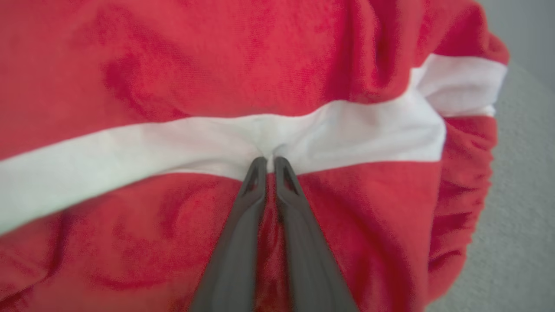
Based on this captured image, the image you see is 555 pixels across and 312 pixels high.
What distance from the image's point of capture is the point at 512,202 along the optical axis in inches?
4.65

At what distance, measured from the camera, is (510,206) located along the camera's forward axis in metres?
0.117

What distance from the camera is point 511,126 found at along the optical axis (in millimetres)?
131

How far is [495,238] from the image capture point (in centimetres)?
11.2

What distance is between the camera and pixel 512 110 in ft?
0.447
